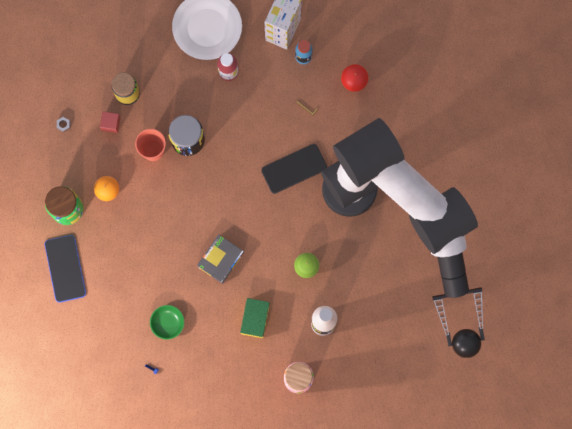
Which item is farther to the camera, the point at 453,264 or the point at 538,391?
the point at 538,391

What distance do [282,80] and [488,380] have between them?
0.912 meters

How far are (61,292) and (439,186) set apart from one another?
97.9 cm

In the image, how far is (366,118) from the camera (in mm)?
3645

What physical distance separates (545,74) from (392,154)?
82.0cm

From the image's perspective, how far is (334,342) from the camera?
3.552 metres

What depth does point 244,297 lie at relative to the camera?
140.56 inches

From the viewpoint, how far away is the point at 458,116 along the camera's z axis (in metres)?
3.646

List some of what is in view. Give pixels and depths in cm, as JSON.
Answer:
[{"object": "sponge", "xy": [254, 317], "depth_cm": 352.5}]

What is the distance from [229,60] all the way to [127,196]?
427 mm

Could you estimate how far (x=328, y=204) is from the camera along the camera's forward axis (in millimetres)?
3577

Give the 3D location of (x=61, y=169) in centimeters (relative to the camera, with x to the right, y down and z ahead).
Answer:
(-56.6, -11.4, 362.3)

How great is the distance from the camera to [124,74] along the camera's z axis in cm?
355.7

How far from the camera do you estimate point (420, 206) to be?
10.152ft

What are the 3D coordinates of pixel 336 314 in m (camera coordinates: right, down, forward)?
(0.120, 0.237, 3.423)

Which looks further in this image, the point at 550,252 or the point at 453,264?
the point at 550,252

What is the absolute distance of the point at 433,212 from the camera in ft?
10.196
